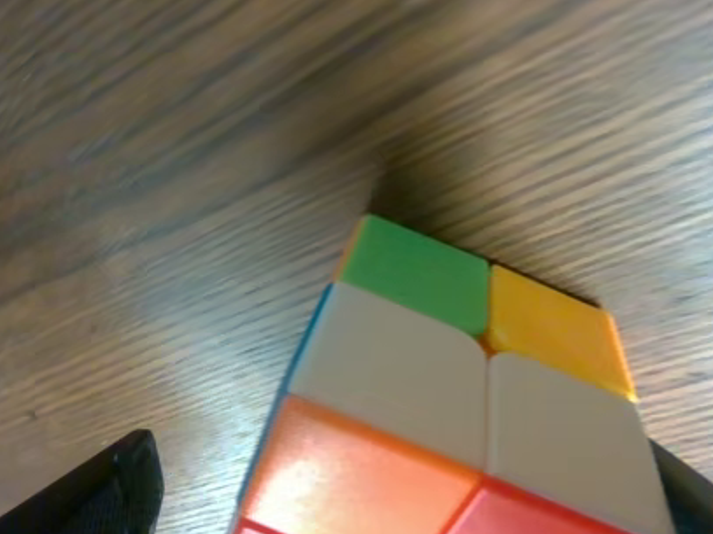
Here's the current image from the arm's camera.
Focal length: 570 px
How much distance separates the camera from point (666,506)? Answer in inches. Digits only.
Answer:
2.8
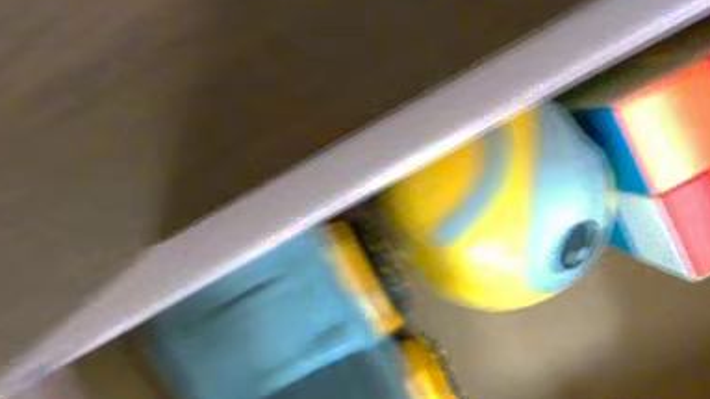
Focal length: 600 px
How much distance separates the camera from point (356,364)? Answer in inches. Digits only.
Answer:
5.5
